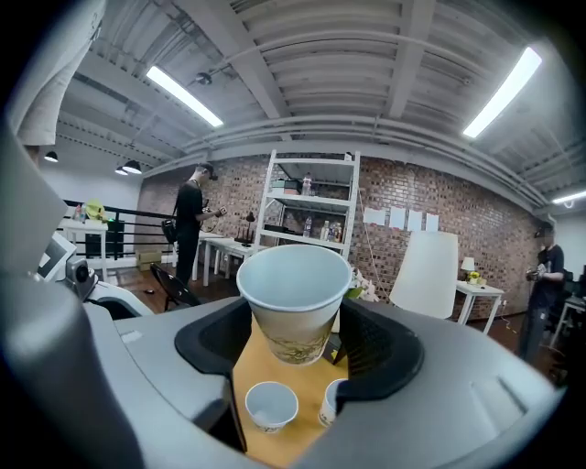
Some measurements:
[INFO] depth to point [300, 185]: 151 centimetres
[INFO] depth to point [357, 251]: 173 centimetres
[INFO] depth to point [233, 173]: 240 centimetres
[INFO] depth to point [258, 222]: 148 centimetres
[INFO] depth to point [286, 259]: 11 centimetres
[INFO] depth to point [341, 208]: 151 centimetres
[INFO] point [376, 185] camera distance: 169 centimetres
